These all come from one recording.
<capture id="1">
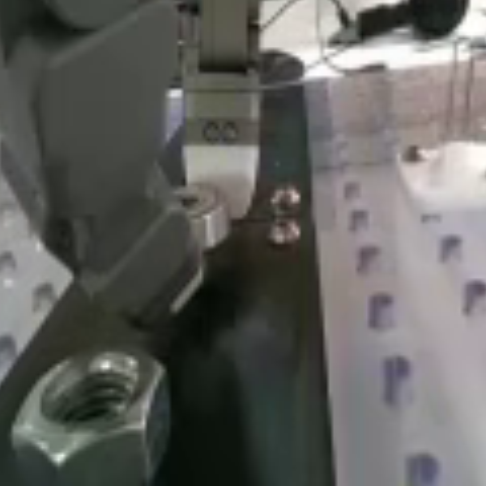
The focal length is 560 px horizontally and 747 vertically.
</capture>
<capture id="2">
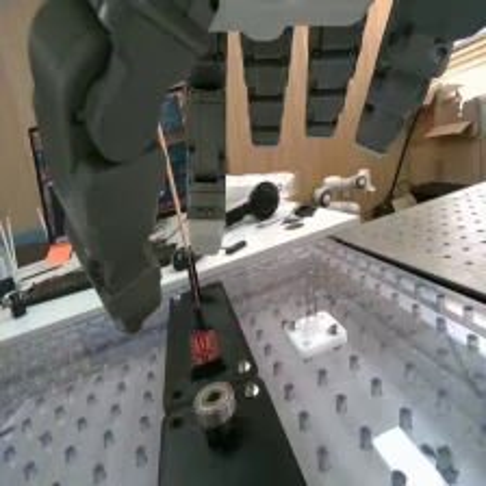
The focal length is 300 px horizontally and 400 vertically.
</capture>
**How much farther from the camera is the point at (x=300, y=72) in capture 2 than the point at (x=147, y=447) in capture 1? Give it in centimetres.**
254.1 cm

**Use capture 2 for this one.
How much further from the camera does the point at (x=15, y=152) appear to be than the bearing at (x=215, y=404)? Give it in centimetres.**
213.0 cm

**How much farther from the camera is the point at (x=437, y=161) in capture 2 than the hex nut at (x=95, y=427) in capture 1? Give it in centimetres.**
271.5 cm

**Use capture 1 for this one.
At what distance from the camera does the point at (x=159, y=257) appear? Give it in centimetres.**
10.0 cm

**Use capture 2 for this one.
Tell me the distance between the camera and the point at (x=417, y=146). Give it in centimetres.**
296.5 cm

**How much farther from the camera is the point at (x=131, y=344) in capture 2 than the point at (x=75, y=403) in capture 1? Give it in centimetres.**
22.3 cm

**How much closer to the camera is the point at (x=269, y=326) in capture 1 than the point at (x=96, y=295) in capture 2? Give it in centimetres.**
61.5 cm

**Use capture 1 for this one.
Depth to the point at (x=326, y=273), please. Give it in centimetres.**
15.9 cm

